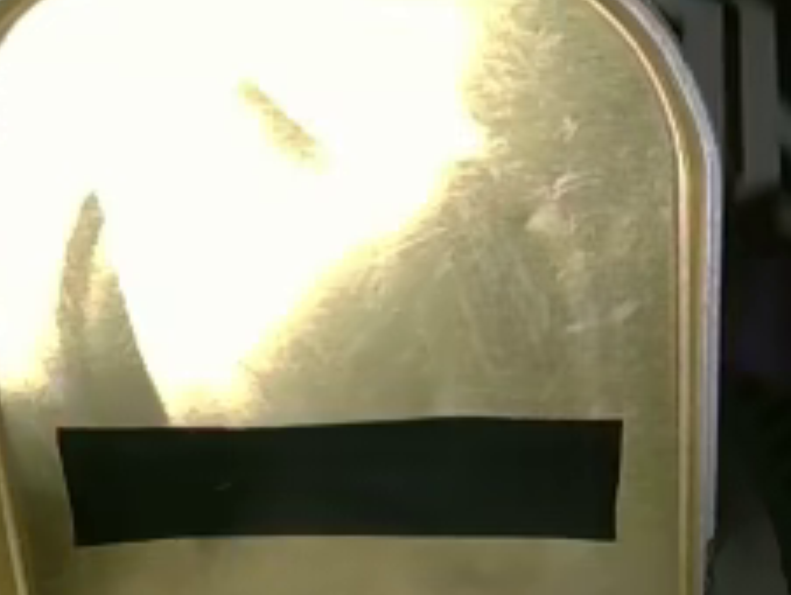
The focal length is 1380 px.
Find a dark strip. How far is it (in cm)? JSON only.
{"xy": [372, 474], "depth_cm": 9.8}
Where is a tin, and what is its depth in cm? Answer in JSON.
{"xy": [320, 229], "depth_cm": 9.3}
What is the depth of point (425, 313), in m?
0.094
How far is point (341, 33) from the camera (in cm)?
9.0
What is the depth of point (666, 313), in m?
0.093
